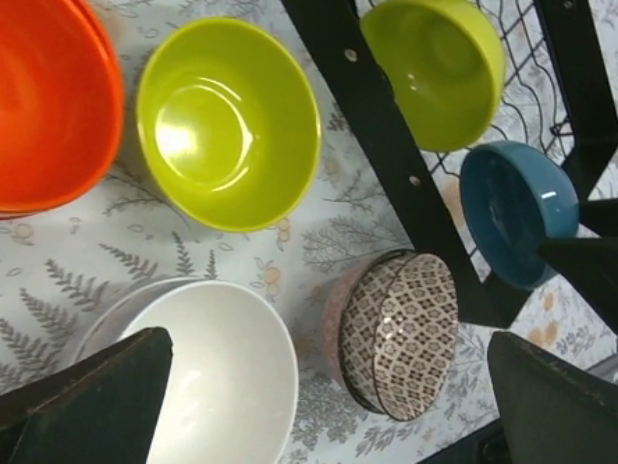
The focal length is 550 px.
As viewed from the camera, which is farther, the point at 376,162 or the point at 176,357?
the point at 376,162

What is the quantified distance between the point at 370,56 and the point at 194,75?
10.4 centimetres

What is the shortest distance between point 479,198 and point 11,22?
324 mm

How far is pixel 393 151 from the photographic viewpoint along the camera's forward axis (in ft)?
1.220

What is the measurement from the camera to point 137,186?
31.9cm

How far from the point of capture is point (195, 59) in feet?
1.037

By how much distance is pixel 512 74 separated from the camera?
0.544m

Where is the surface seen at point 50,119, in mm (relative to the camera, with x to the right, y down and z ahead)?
(-114, -50, 250)

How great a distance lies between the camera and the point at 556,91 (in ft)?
1.894

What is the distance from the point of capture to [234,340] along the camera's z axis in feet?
0.961

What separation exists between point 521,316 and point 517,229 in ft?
0.696

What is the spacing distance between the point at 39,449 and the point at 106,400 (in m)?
0.024

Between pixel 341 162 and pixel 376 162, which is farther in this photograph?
pixel 341 162

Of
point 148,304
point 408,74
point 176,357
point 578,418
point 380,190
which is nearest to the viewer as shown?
point 578,418

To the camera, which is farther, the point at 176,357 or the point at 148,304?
the point at 176,357

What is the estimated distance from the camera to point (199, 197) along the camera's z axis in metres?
0.328

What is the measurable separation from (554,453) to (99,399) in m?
0.090

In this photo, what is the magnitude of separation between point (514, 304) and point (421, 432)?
147 mm

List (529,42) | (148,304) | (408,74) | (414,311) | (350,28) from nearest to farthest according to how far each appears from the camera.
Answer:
(148,304) → (350,28) → (414,311) → (408,74) → (529,42)

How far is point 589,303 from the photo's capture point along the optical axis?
34.3cm

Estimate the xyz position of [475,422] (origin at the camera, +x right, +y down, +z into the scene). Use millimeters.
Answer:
(170, 195, 537)

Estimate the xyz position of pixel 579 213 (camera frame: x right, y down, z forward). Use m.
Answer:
(0.193, -0.013, 0.382)

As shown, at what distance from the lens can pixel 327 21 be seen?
1.098ft
